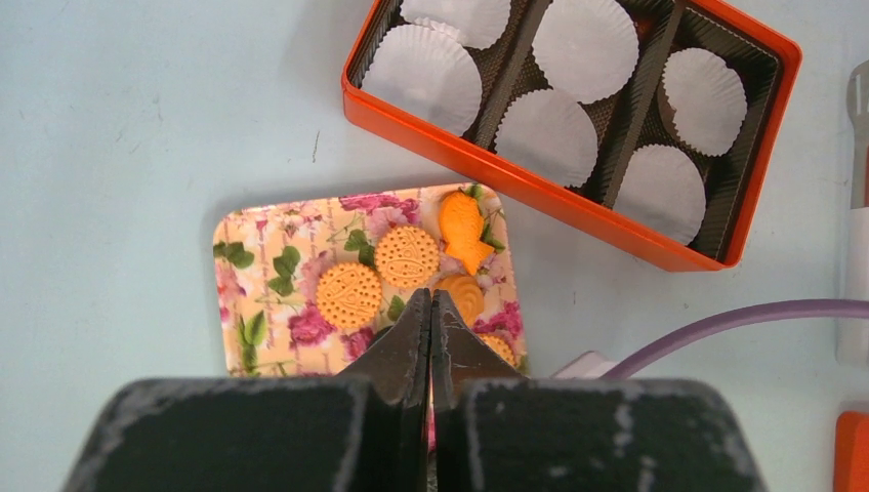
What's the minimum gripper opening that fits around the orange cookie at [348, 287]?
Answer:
about 0.047 meters
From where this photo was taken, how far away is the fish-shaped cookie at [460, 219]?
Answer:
about 0.334 meters
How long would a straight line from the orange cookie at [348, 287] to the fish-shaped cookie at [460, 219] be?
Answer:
about 0.097 meters
